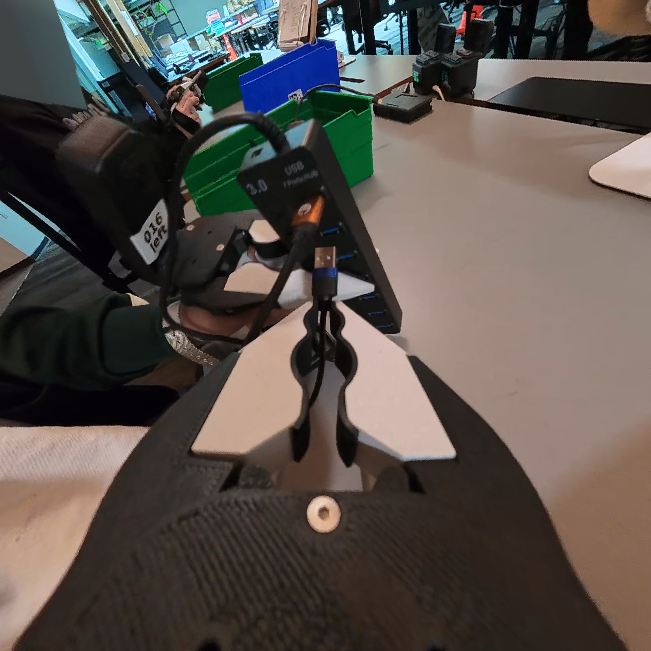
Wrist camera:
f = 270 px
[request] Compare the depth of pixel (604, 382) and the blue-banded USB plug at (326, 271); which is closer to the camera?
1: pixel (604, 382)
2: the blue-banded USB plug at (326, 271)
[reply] 2
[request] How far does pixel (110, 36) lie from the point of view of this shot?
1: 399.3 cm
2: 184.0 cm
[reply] 1
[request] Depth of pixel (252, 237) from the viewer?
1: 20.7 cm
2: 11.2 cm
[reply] 1
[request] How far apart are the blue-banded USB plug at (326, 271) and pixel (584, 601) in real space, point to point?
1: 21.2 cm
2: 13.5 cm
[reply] 2
